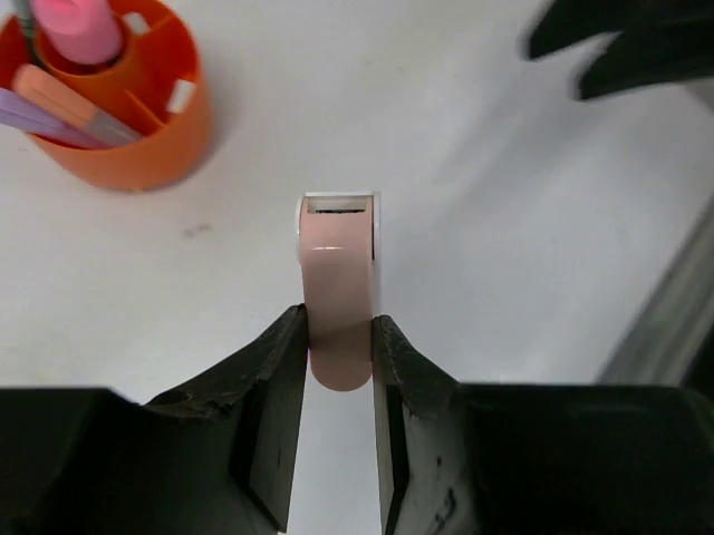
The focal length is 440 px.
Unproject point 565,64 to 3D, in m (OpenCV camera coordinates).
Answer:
(0.250, -0.250, 0.522)

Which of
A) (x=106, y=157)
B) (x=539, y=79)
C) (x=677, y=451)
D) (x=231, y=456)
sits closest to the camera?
(x=677, y=451)

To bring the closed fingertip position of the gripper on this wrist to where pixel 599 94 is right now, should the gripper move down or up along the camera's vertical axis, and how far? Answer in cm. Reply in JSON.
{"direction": "up", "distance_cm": 9.6}

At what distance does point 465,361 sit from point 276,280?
0.195 meters

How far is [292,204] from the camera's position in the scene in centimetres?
42.5

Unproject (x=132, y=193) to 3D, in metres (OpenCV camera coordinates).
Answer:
(-0.207, -0.072, 0.401)

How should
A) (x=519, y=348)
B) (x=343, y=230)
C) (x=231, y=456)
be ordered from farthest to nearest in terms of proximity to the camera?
1. (x=519, y=348)
2. (x=343, y=230)
3. (x=231, y=456)

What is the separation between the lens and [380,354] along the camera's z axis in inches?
4.13

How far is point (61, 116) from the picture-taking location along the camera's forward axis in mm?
302

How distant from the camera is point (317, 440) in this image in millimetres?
379

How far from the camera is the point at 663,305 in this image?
46.9cm

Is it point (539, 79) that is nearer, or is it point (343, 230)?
point (343, 230)

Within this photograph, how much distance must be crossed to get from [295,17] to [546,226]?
1.162 feet

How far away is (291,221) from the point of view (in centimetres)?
42.0

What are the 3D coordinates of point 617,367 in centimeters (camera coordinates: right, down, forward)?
(26.6, 9.8, 44.3)

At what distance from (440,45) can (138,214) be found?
0.373m

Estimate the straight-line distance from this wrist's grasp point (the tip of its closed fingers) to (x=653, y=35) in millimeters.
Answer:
172

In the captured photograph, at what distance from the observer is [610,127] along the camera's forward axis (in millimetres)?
512

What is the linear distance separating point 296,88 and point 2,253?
0.308 m

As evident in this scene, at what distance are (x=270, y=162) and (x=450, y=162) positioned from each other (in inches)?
7.36

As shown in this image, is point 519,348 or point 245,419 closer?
point 245,419

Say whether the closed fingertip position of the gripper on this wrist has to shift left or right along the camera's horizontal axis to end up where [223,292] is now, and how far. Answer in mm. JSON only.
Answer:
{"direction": "left", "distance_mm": 114}

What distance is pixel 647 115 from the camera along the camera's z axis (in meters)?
0.525

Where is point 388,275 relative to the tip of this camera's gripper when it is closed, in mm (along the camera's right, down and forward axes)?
(37, -13, 274)

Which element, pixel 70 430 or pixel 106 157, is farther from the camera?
pixel 106 157

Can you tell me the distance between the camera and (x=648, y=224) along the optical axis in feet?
1.605

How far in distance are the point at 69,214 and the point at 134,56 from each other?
16.1cm
